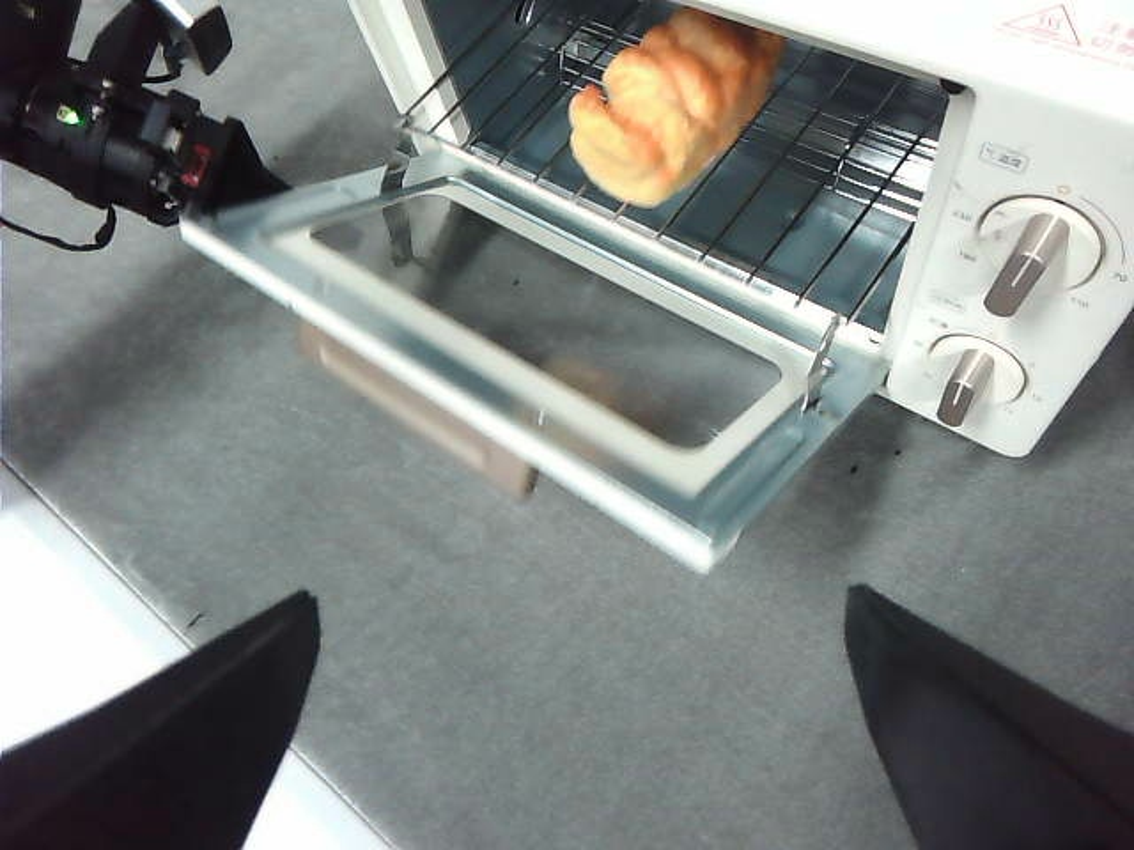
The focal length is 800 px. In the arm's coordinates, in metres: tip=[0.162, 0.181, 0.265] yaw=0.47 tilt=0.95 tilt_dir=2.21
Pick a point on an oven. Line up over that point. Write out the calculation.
Oven: pixel (853, 229)
Going straight down, the gripper lands at: (710, 808)
Error right in the image ≈ 0.099 m
Error up in the image ≈ 0.272 m
Image right, in the arm's axes = (cos(yaw), sin(yaw)) = (cos(0.47), sin(0.47)) = (0.892, 0.453)
Image up, in the arm's axes = (-sin(yaw), cos(yaw)) = (-0.453, 0.892)
Move = error right × image right + error up × image up = 0.099 × (0.892, 0.453) + 0.272 × (-0.453, 0.892) = (-0.035, 0.287) m
Goal = tip + move = (0.162, 0.181) + (-0.035, 0.287) = (0.127, 0.468) m
Distance to move = √((-0.035)² + 0.287²) = 0.289 m
Already lined up (within 0.02 m)? 0.289 ≥ 0.02, so no
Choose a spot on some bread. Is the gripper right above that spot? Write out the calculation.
Bread: pixel (686, 89)
Going straight down, the gripper lands at: (710, 808)
Error right in the image ≈ 0.022 m (measured parallel to the ground, though from here the point appears left of the landing spot)
Error up in the image ≈ 0.250 m
Image right, in the arm's axes = (cos(yaw), sin(yaw)) = (cos(0.47), sin(0.47)) = (0.892, 0.453)
Image up, in the arm's axes = (-sin(yaw), cos(yaw)) = (-0.453, 0.892)
Move = error right × image right + error up × image up = 0.022 × (0.892, 0.453) + 0.250 × (-0.453, 0.892) = (-0.094, 0.233) m
Goal = tip + move = (0.162, 0.181) + (-0.094, 0.233) = (0.068, 0.414) m
Distance to move = √((-0.094)² + 0.233²) = 0.251 m
Lined up (within 0.02 m)? 0.251 ≥ 0.02, so no
